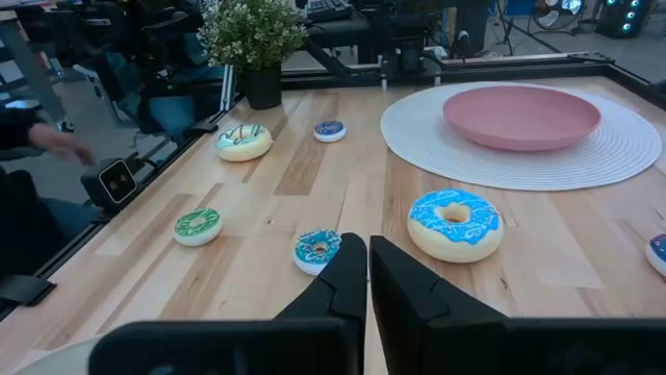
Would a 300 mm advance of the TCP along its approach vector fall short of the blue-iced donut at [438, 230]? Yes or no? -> No.
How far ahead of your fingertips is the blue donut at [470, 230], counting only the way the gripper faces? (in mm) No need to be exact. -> 158 mm.
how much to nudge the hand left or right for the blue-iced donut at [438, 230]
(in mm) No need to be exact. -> Right 78 mm.
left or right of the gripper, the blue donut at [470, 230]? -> Right.
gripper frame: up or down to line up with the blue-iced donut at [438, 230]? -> Down.
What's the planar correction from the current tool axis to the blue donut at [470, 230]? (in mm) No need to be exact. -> Right 103 mm, down 74 mm.
